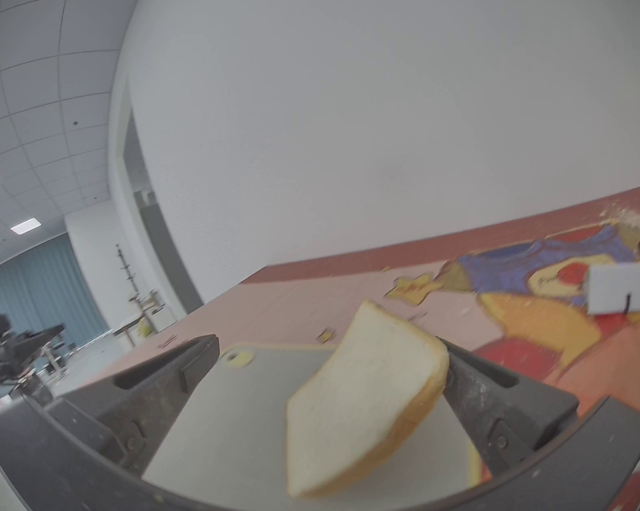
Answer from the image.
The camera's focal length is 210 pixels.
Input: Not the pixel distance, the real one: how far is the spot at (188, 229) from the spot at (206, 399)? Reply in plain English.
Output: They're about 0.960 metres apart.
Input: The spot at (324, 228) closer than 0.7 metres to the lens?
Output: yes
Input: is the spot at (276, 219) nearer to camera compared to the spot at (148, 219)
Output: yes
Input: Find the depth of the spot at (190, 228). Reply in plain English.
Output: About 0.905 metres.
